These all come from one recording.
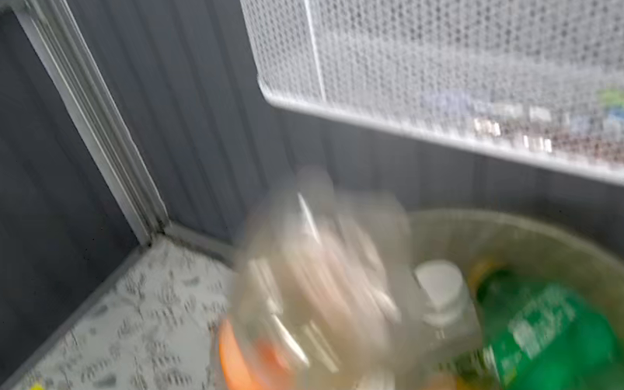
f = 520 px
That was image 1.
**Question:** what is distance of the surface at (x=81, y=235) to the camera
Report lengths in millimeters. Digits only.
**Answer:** 782

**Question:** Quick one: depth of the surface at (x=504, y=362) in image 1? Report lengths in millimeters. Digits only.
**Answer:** 289

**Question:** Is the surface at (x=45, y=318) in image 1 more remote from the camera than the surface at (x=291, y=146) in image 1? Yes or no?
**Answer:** Yes.

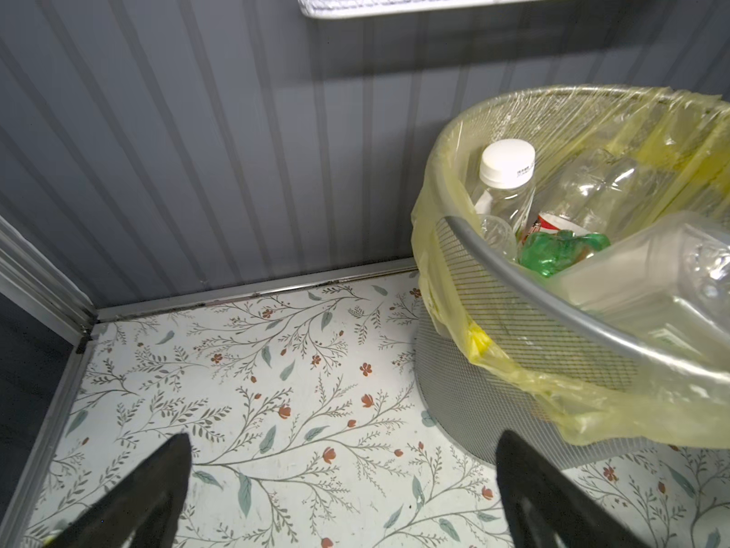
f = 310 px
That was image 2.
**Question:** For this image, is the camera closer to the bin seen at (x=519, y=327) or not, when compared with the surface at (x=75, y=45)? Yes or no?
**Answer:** Yes.

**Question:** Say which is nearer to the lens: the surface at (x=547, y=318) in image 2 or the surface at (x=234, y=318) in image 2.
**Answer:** surface at (x=547, y=318) in image 2

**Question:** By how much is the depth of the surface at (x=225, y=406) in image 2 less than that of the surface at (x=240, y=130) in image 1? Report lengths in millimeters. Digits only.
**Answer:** 248

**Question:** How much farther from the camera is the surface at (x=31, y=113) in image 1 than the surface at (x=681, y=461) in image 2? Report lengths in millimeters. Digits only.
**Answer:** 331

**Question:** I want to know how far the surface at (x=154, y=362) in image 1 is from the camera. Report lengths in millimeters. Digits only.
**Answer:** 670

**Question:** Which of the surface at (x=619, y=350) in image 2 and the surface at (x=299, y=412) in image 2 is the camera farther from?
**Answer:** surface at (x=299, y=412) in image 2

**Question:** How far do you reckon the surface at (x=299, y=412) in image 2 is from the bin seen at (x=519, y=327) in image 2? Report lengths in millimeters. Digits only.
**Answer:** 301

